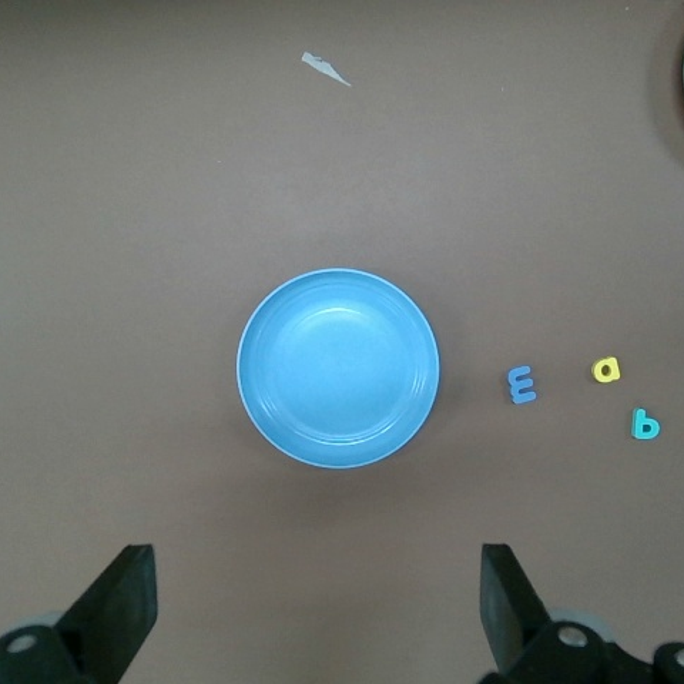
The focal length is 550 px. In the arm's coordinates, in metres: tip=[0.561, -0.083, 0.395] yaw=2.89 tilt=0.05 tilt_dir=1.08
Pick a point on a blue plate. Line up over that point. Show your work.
Blue plate: at (339, 355)
Where the gripper would land: (349, 355)
Error right in the picture ≈ -0.010 m
Error up in the picture ≈ -0.001 m
Picture right, in the arm's axes = (cos(yaw), sin(yaw)) = (cos(2.89), sin(2.89)) = (-0.969, 0.249)
Picture up, in the arm's axes = (-sin(yaw), cos(yaw)) = (-0.249, -0.969)
Move = error right × picture right + error up × picture up = -0.010 × (-0.969, 0.249) + (-0.001) × (-0.249, -0.969) = (0.010, -0.002) m
New position = tip + move = (0.561, -0.083) + (0.010, -0.002) = (0.571, -0.085) m
Length of the move = √(0.010² + (-0.002)²) = 0.010 m
Lined up before the move (within 0.02 m)? 0.010 < 0.02, so yes
